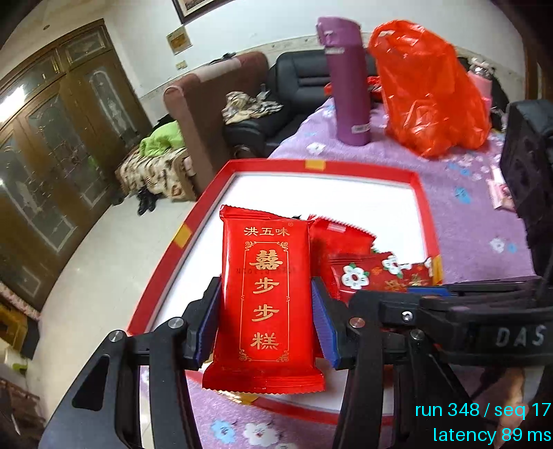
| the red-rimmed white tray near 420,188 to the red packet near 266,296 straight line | 213 millimetres |
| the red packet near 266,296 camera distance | 107 millimetres |
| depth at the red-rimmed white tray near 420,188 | 196 millimetres |
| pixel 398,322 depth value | 74 millimetres |
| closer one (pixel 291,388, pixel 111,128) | pixel 291,388 |
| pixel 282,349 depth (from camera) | 94 millimetres |
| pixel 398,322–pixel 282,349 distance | 57 millimetres |
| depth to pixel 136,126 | 2401 millimetres |
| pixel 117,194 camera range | 2302 millimetres |
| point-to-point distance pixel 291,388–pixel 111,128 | 3194 millimetres |
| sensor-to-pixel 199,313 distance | 83 millimetres |
